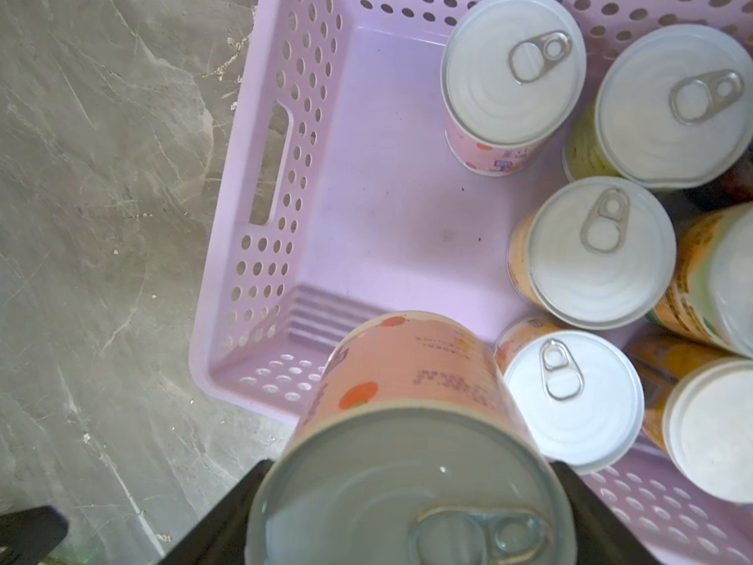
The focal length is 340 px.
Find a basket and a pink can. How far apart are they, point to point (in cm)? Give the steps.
Basket: at (384, 231), depth ≈ 25.8 cm
Pink can: at (513, 59), depth ≈ 18.4 cm
Offset in the image plane ≈ 10.7 cm
Depth offset = 25.8 - 18.4 = 7.4 cm
Total distance = √(offset in the image plane² + depth offset²) = √(10.7² + 7.4²) = 13.0 cm
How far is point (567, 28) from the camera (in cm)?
17.8
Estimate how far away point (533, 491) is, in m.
0.073
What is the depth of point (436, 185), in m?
0.251
